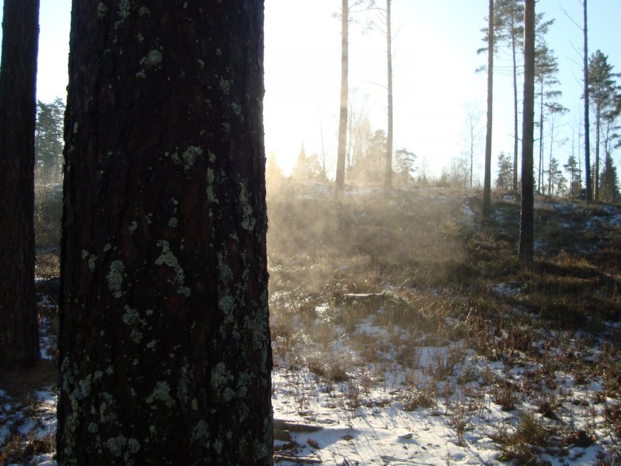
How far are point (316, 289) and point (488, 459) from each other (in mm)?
6319

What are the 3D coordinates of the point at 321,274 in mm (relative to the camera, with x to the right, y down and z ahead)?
(296, 1099, 10516)

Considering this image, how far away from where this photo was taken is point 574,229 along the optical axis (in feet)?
50.9

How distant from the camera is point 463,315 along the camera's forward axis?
761 cm

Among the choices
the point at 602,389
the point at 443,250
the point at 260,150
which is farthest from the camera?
the point at 443,250

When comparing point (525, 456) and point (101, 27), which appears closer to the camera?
point (101, 27)

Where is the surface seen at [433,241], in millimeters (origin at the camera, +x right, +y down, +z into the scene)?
(4498, 321, 14582)

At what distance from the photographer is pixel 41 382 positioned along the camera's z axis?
17.1ft

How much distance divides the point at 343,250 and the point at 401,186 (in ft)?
38.2

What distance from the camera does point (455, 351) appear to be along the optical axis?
5.78 m

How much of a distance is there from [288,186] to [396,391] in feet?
59.6

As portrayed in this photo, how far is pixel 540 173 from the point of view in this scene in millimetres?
38851

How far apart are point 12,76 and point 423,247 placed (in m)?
11.9

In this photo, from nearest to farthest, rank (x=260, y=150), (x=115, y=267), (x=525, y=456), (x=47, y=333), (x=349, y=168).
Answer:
(x=115, y=267)
(x=260, y=150)
(x=525, y=456)
(x=47, y=333)
(x=349, y=168)

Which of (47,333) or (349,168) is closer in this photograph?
(47,333)

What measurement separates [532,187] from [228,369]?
41.0ft

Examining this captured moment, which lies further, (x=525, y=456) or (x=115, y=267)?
(x=525, y=456)

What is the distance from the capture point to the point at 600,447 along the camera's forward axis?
3.43 metres

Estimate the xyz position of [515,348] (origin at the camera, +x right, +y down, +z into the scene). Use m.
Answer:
(3.17, 1.78, 6.16)

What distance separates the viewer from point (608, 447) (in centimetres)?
338

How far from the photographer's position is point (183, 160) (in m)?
1.17

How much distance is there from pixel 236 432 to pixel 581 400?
467 cm

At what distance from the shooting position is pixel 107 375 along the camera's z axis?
1.12 meters
